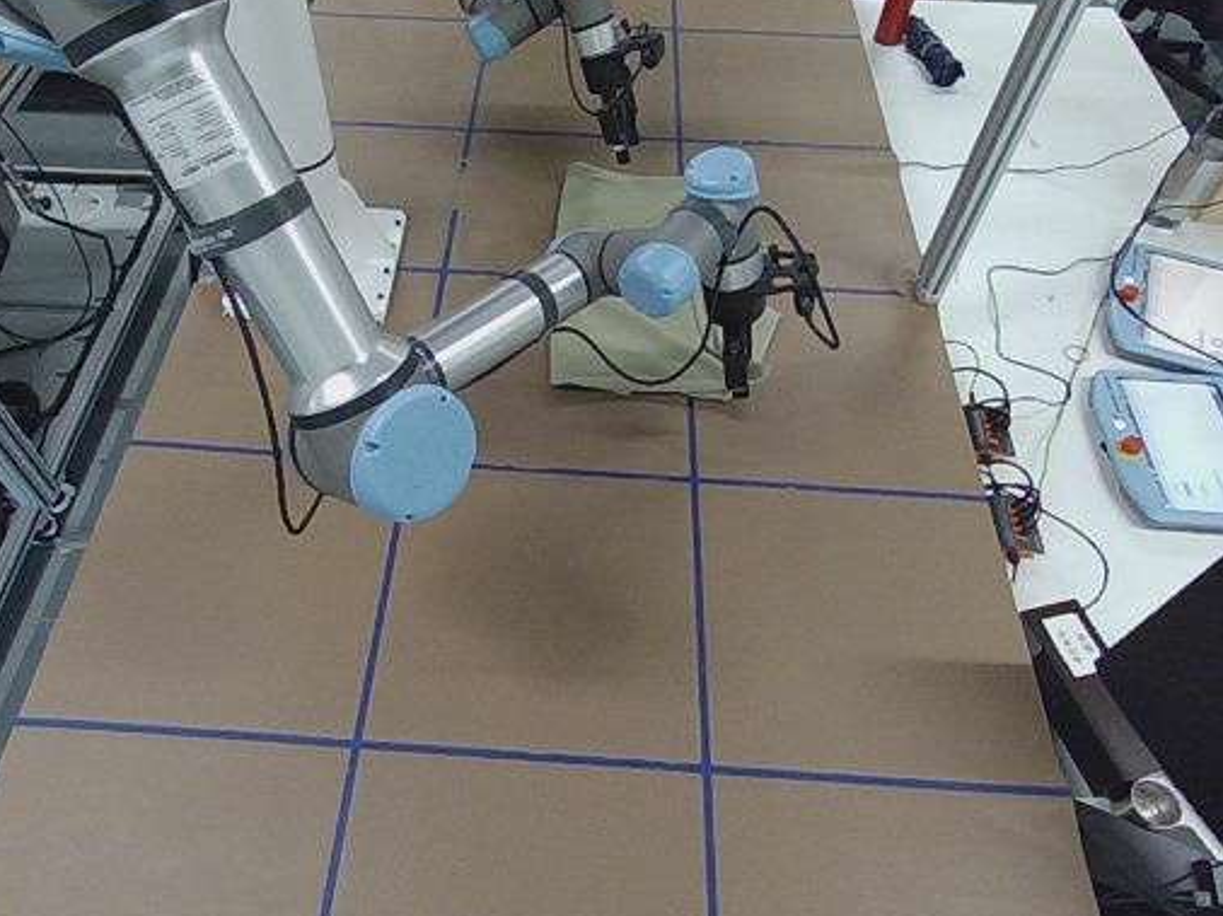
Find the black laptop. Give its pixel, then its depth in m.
(1209, 682), 0.875 m
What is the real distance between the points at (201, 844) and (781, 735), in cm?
65.3
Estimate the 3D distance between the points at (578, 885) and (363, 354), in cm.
59.6
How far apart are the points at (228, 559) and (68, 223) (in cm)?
196.4
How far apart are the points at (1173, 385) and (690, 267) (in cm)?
102.0
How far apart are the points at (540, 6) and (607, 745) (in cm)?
116.5
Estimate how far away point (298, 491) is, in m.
1.22
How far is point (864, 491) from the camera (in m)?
1.23
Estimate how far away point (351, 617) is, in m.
1.11
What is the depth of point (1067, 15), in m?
1.05
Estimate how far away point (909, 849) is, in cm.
95.3
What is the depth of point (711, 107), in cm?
176.3
